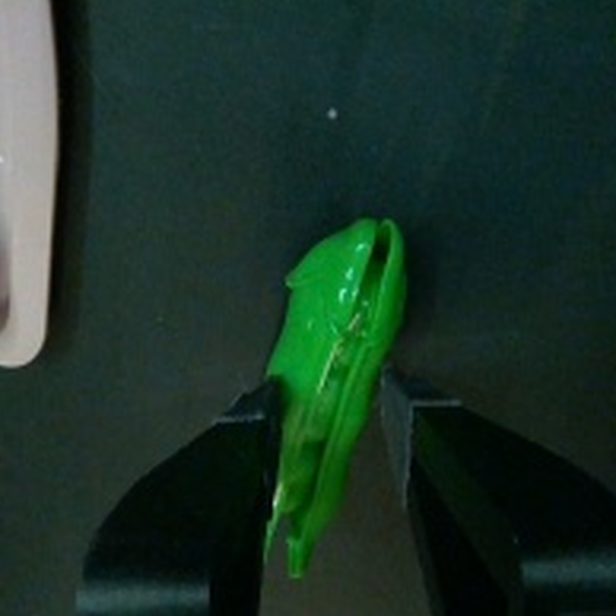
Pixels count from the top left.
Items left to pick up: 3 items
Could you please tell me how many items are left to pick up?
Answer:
There are 3 items left to pick up.
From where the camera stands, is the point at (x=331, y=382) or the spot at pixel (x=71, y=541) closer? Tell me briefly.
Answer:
The point at (x=331, y=382), it seems.
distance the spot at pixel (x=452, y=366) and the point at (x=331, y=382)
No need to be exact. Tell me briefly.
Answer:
About 0.05 m.
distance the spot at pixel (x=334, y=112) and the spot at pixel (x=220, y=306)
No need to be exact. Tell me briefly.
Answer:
Around 0.06 m.
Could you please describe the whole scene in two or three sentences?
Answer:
A shiny green object, which looks like a toy pea pod with a slit along its length, lies on a dark surface between two black gripper fingers. Part of a pale, smooth-edged object is visible at the left edge of the photo.
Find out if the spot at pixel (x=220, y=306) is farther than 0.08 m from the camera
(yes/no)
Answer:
Yes.
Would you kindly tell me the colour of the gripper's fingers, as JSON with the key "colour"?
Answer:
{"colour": "black"}
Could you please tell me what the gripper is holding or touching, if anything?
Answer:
The gripper's fingers are on either side of a shiny green, pod-like object and appear to be touching or about to grip it.
